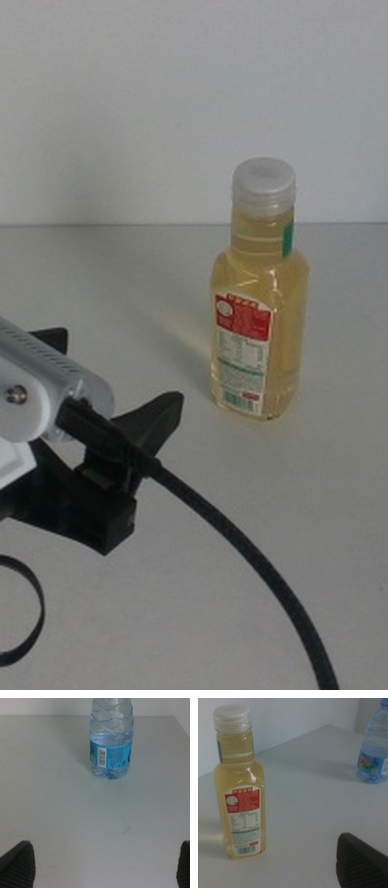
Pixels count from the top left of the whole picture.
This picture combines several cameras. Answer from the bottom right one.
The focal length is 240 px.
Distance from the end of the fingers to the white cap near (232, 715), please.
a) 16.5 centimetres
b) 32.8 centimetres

a)

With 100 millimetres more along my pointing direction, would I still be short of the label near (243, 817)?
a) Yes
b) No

a)

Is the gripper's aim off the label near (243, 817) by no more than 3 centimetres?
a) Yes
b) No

b)

